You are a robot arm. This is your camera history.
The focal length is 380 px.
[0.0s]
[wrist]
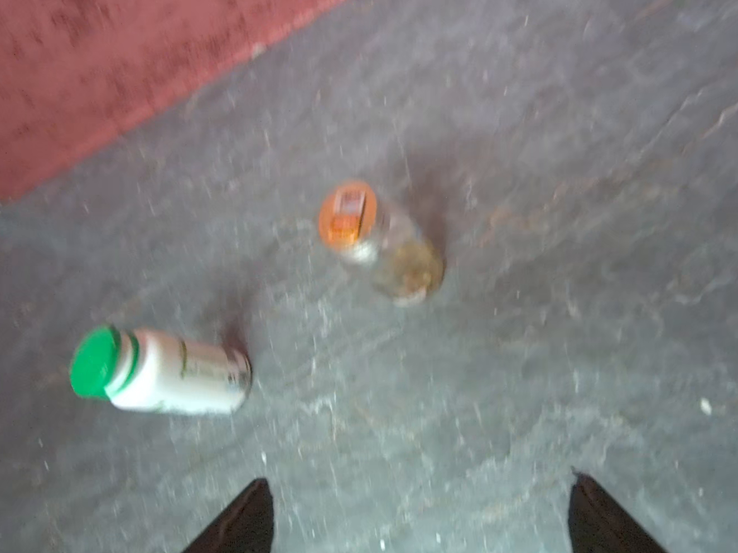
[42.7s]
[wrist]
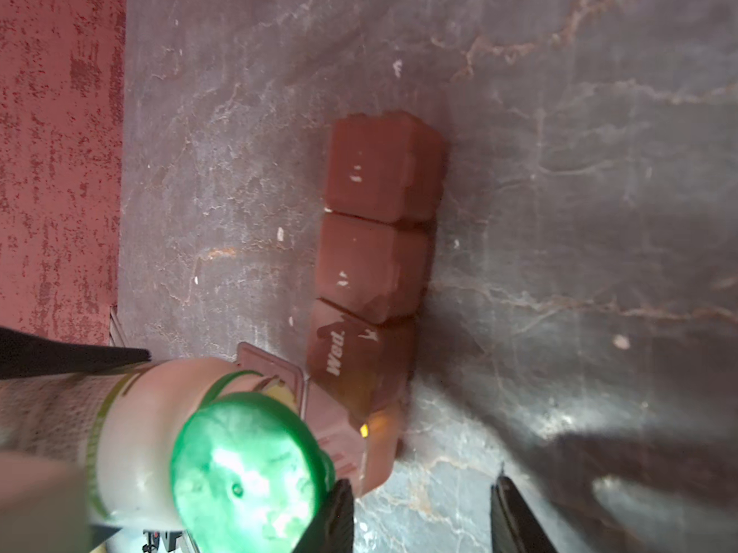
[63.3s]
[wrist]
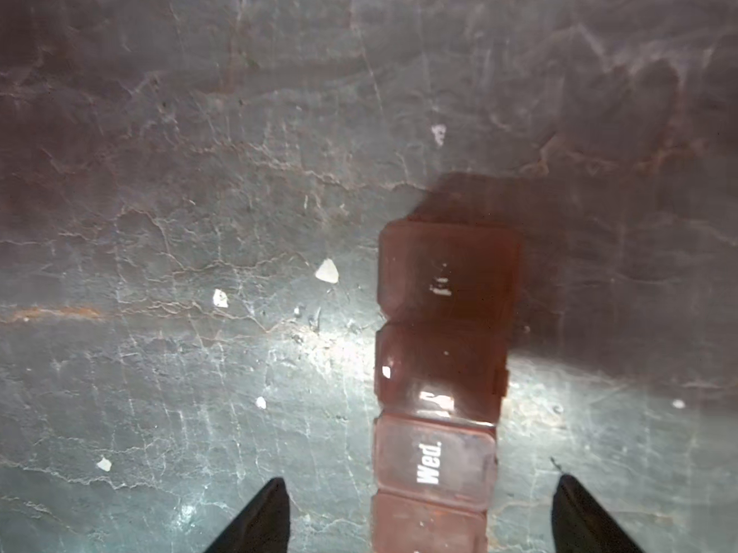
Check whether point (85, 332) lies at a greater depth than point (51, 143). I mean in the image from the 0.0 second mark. no
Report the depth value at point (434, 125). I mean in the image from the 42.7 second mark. 12.5 cm
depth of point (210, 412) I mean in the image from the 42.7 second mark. 9.2 cm
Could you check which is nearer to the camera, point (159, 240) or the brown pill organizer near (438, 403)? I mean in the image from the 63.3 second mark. the brown pill organizer near (438, 403)
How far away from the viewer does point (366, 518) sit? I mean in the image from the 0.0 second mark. 24.8 cm
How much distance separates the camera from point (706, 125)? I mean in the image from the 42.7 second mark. 6.8 cm
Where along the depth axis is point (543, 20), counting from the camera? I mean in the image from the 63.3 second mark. 10.3 cm
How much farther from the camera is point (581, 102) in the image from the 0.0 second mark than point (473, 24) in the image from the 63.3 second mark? 14.8 cm
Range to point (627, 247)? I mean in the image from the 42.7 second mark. 7.9 cm
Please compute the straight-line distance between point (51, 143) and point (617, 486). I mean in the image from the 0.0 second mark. 79.1 cm
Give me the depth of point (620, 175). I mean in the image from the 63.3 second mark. 10.4 cm
